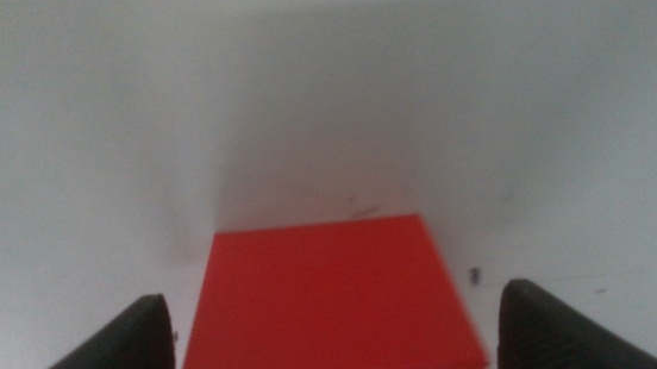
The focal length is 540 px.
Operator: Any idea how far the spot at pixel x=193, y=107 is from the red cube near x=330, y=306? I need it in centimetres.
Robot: roughly 5.0 cm
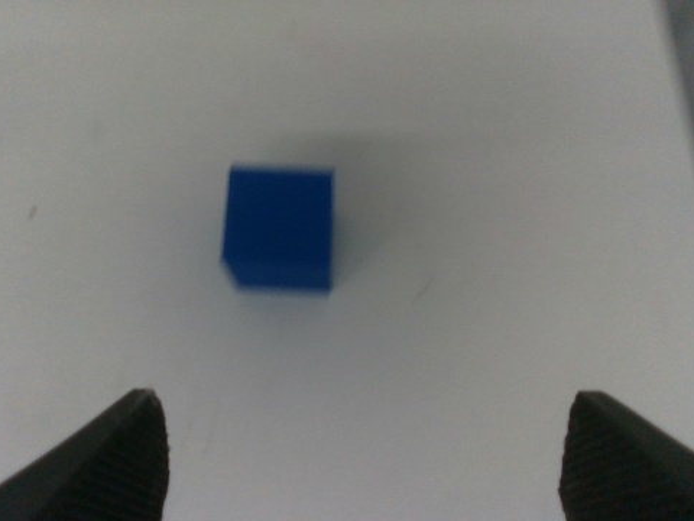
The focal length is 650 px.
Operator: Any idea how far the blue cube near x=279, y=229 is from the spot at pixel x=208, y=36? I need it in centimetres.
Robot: roughly 16.3 cm
